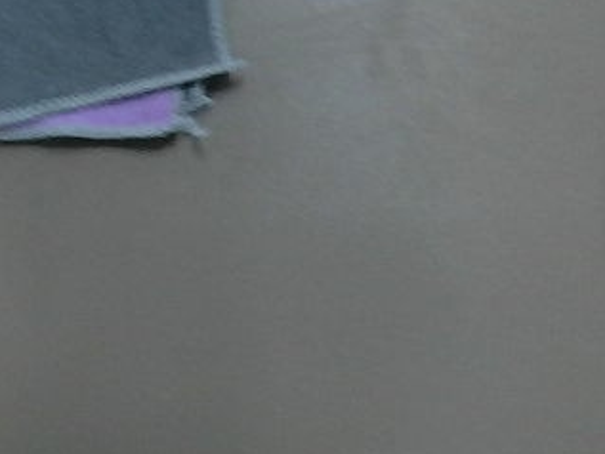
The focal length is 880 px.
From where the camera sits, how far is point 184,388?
0.37 meters

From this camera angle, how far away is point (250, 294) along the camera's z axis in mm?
384

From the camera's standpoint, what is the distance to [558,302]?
1.269 ft

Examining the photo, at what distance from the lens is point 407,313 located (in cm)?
38.4

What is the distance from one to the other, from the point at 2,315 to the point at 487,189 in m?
0.22

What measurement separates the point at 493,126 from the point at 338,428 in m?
0.15

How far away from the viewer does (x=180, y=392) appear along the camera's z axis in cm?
37.3

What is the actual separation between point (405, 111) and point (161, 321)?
14.2 cm

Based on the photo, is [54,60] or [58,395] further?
[54,60]

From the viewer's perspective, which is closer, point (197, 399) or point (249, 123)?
point (197, 399)

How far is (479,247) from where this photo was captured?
0.39m

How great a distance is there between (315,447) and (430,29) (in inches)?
7.57

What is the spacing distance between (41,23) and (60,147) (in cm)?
5.8

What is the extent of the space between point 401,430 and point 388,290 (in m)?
0.06

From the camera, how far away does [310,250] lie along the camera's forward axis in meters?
0.39

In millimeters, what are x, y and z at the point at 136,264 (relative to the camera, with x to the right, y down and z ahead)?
(-73, 16, 385)

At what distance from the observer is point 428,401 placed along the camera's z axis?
376mm

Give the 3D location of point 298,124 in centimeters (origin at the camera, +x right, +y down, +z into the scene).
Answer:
(-0.2, -4.5, 40.2)

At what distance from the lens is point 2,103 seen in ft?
1.28

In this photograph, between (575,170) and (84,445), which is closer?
(84,445)

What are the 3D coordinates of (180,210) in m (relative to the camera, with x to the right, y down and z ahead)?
(-0.054, -0.007, 0.391)
